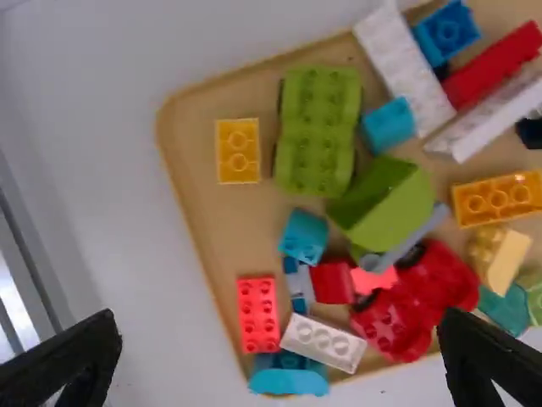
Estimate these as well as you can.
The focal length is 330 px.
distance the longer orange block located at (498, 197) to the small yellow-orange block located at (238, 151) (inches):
8
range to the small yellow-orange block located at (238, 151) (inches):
10
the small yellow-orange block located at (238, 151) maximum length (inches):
2
